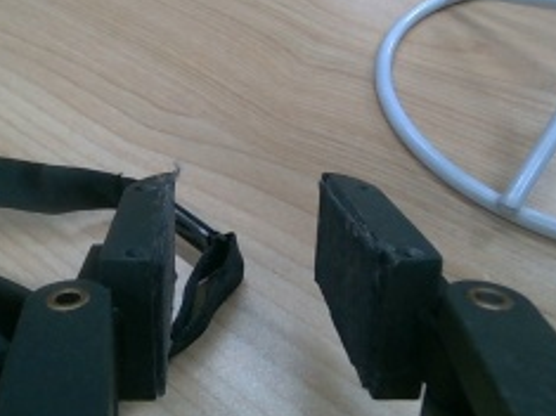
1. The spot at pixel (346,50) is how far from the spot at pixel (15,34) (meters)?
It comes to 0.138 meters.
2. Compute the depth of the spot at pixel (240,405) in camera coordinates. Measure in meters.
Roughly 0.118 meters.
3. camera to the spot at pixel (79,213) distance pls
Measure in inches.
The depth is 5.8 inches.
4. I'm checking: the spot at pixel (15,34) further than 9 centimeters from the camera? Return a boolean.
true
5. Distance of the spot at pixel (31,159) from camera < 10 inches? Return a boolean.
true
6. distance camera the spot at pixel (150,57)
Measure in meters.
The camera is 0.195 meters from the spot at pixel (150,57).
